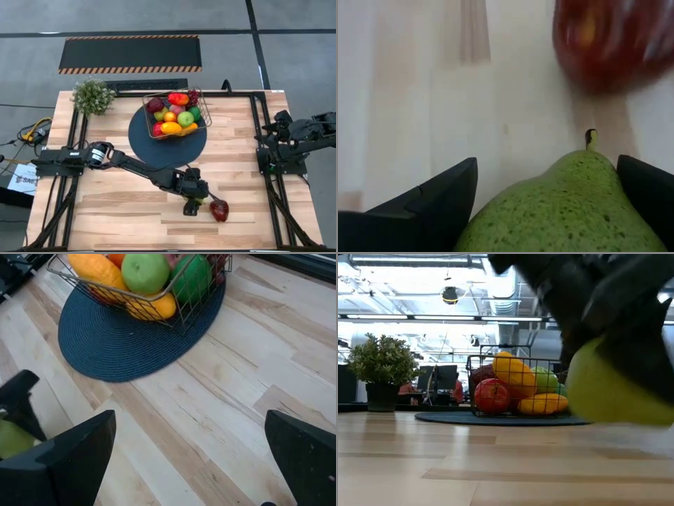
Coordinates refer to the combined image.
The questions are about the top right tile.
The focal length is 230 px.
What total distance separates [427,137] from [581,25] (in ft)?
0.381

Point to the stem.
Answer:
(591,138)

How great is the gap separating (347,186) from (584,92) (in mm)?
165

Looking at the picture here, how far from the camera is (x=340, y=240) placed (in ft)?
0.132

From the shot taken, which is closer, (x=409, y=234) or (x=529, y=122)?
(x=409, y=234)

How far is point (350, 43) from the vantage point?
17.9 centimetres

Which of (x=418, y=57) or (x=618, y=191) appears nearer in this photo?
(x=618, y=191)

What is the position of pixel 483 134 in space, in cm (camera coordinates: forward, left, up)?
(15.1, 1.5, -0.5)

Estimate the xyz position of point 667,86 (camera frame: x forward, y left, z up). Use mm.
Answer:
(149, -113, 28)

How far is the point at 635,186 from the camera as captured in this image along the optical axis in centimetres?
8.4

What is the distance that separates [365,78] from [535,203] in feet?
0.529

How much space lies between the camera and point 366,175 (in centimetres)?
15.1

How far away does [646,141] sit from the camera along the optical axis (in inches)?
5.53

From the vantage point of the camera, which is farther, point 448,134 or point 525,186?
point 448,134

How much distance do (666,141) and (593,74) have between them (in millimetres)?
69

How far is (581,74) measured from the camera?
0.130 m

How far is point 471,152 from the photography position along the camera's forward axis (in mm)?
149

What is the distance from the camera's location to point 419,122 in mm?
157

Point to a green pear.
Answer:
(565, 203)
